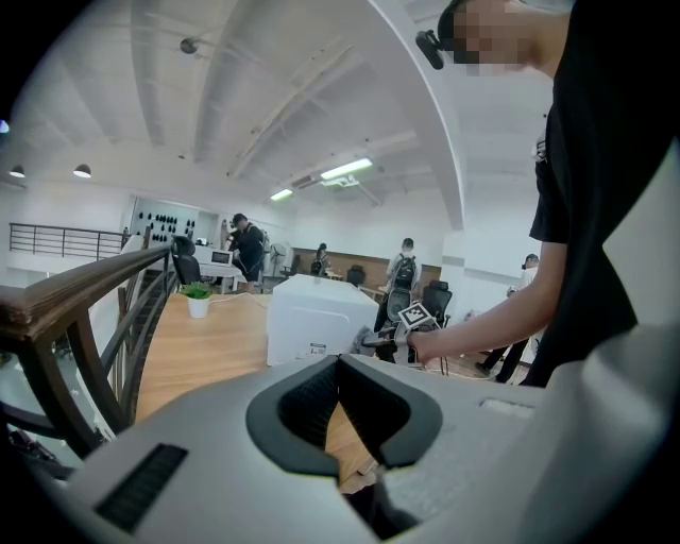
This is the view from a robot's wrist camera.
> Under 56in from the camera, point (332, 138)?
No
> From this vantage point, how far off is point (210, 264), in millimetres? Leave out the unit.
2087
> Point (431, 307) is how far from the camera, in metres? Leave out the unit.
2.625
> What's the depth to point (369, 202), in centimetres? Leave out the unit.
411.0
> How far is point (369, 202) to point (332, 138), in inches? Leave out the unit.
76.3
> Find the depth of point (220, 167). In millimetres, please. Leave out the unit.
4017
